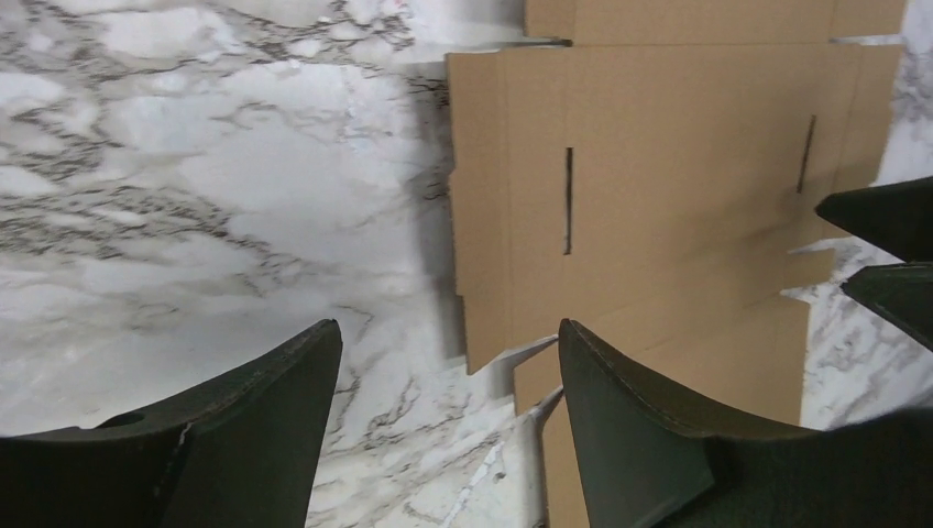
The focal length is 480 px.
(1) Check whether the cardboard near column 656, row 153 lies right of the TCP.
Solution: yes
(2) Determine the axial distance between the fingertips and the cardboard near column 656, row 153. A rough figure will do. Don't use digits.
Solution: eleven centimetres
